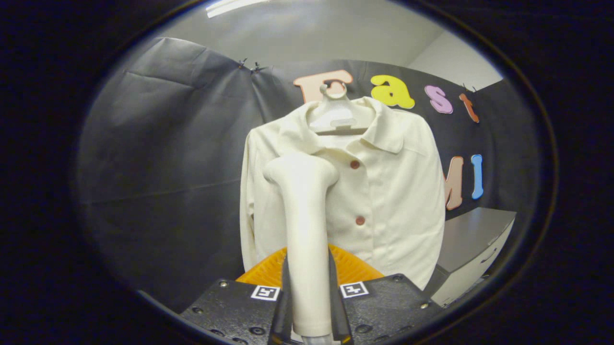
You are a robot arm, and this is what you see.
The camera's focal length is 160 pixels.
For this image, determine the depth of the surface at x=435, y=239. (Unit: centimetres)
Seen from the camera, the surface at x=435, y=239 lies at a depth of 20.2 cm.
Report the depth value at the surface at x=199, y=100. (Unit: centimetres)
The estimated depth of the surface at x=199, y=100 from the camera is 35.3 cm.
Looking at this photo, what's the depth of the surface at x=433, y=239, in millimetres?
Along the camera's viewing axis, the surface at x=433, y=239 is 202 mm out.
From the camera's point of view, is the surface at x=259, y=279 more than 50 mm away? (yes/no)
yes
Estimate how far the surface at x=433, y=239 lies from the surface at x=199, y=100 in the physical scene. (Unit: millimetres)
Taking depth into account, the surface at x=199, y=100 and the surface at x=433, y=239 are 743 mm apart.
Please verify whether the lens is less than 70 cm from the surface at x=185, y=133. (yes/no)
yes
